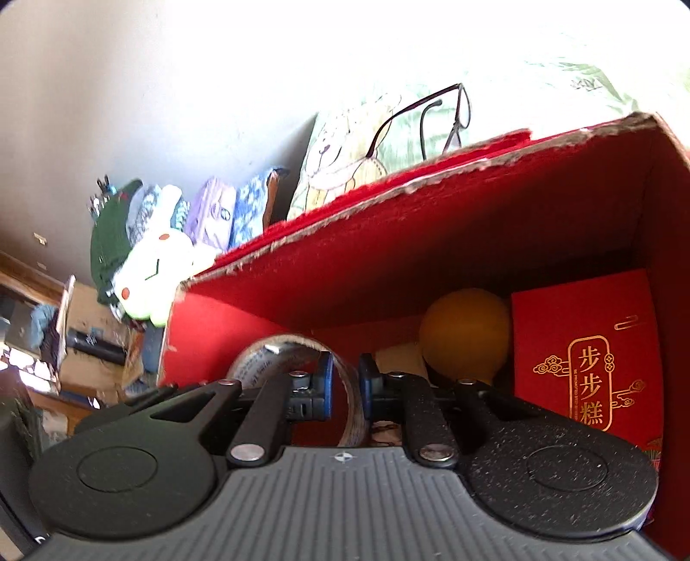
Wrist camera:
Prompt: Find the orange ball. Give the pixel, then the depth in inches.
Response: [466, 332], 6.1 inches

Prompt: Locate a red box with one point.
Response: [431, 242]

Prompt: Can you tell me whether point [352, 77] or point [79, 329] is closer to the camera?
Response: point [352, 77]

